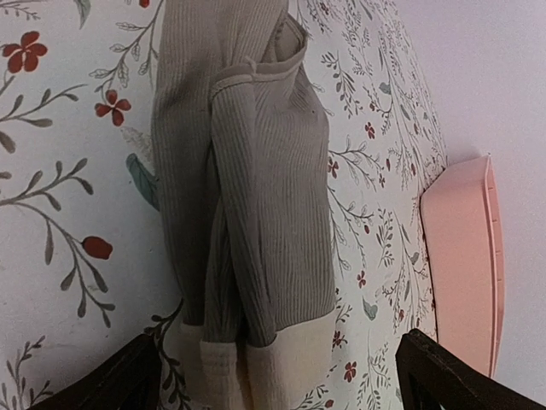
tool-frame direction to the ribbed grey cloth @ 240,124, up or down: up
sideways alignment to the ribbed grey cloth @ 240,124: left: 14 mm
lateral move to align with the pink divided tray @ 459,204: right: 194 mm
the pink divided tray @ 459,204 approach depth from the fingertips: 174 mm
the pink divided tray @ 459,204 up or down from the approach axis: down
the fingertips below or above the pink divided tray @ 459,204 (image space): below
